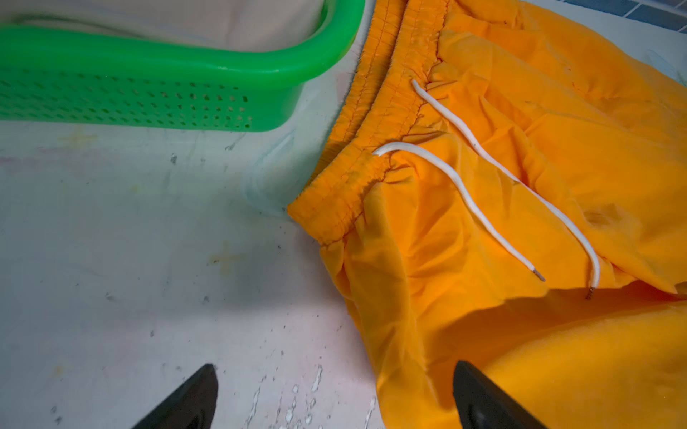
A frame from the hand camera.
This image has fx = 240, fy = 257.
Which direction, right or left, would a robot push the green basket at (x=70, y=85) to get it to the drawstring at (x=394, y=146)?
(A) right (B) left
A
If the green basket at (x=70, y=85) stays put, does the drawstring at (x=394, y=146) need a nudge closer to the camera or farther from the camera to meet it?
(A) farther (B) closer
B
